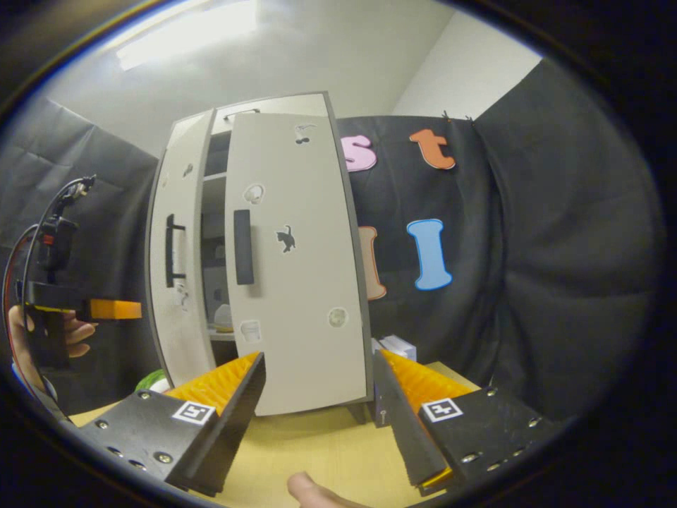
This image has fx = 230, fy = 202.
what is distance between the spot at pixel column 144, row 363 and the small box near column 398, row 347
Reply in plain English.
They're about 0.988 metres apart.
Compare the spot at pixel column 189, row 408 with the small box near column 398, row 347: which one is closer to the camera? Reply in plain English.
The spot at pixel column 189, row 408 is nearer the lens.
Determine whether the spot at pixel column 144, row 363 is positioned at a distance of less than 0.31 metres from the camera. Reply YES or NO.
NO
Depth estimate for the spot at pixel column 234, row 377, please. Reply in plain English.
I'd estimate 0.098 metres.
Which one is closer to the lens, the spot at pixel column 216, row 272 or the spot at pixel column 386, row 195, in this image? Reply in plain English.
The closer one is the spot at pixel column 216, row 272.
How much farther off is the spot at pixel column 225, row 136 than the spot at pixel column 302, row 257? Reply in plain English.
Approximately 0.108 metres.
